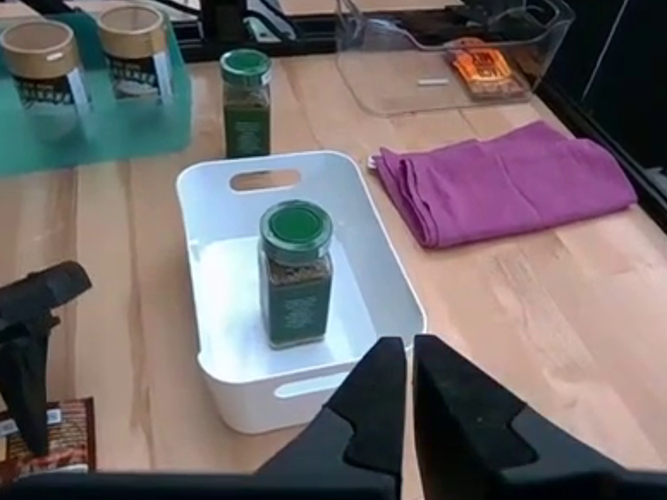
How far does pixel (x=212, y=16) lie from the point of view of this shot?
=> 0.669 meters
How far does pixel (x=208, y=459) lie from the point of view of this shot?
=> 0.354 meters
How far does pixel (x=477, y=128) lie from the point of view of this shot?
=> 0.635 meters
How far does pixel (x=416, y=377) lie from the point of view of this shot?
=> 0.089 meters
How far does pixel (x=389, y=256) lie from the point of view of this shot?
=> 0.383 meters
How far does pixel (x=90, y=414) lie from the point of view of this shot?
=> 0.367 meters
